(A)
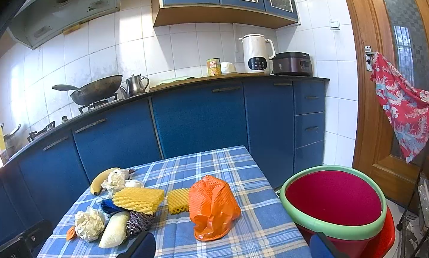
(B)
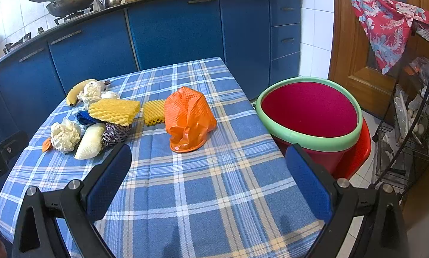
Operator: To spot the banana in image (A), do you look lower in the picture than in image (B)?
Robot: Yes
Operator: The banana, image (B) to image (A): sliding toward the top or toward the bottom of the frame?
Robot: Toward the bottom
